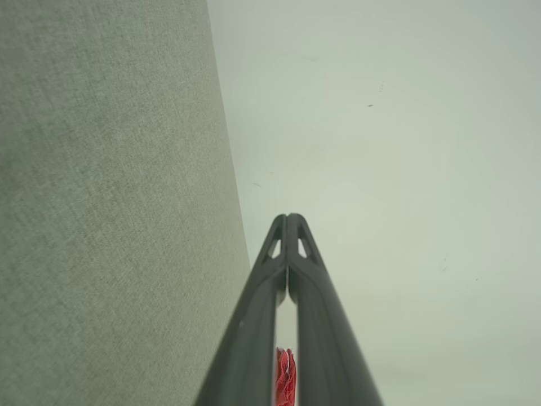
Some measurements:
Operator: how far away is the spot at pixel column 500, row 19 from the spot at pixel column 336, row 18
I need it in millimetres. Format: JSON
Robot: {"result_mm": 251}
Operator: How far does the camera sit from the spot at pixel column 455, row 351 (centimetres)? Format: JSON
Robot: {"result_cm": 71.5}
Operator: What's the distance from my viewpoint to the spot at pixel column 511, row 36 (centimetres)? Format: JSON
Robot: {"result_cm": 39.7}
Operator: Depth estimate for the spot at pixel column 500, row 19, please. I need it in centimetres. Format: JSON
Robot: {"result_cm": 39.0}
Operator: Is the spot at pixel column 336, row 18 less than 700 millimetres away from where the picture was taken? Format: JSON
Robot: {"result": true}
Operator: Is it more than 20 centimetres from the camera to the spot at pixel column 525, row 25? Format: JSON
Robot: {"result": true}
